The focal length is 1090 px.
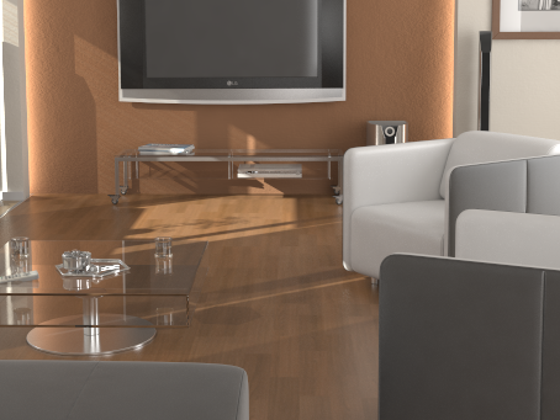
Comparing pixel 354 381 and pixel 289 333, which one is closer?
pixel 354 381

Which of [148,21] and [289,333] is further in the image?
[148,21]

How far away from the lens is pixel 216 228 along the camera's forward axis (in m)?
6.66

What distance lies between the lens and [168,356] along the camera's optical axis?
428cm

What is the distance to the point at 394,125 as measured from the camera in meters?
7.44

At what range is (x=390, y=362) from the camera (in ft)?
10.3

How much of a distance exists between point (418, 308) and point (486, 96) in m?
4.38

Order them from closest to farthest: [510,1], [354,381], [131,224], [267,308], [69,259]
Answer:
[354,381], [69,259], [267,308], [131,224], [510,1]

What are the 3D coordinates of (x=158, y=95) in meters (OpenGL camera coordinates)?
(-0.86, 0.81, -7.66)

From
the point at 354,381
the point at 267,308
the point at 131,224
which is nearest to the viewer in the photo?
the point at 354,381

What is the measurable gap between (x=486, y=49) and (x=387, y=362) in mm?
4417

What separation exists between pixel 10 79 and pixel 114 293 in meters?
3.85

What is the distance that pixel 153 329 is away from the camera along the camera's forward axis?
181 inches

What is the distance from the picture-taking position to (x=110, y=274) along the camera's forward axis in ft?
14.1

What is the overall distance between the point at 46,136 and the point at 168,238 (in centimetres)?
344

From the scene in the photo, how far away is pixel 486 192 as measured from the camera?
15.7ft

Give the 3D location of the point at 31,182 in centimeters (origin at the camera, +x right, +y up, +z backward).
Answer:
(-179, 20, -787)

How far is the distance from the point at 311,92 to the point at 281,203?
82 cm

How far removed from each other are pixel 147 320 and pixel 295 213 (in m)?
3.07

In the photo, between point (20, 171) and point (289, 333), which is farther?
point (20, 171)

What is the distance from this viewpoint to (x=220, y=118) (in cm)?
776

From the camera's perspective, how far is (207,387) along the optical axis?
116 inches

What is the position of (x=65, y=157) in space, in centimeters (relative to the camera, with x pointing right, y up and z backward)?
(-154, 38, -783)
